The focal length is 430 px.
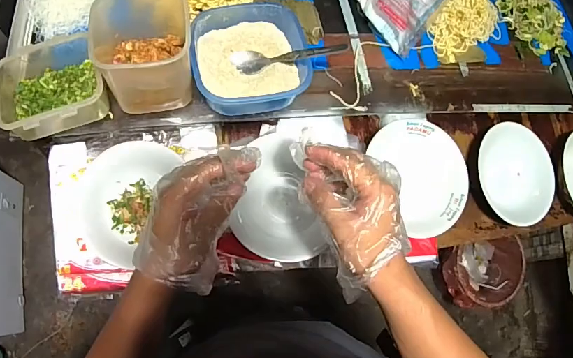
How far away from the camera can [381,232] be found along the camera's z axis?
0.369 meters

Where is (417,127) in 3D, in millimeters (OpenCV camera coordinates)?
(183, -70, 580)

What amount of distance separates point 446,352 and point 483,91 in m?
0.341

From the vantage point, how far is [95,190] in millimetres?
528

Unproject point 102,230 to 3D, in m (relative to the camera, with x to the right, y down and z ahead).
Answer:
(-0.236, 0.068, 0.520)

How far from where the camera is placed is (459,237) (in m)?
0.625

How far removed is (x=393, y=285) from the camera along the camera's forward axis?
14.86 inches

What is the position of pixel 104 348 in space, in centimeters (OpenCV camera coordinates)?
(-16.1, 15.6, 34.6)

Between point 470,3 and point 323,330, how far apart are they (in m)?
0.447

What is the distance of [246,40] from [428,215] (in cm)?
32.9

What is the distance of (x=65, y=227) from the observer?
51.4 cm

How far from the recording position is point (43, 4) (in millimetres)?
443

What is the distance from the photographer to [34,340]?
123.5 cm

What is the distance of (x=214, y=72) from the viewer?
44.6 cm

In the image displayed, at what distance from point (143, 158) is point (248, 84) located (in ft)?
0.632

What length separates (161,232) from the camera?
364mm

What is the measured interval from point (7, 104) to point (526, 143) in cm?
72.8
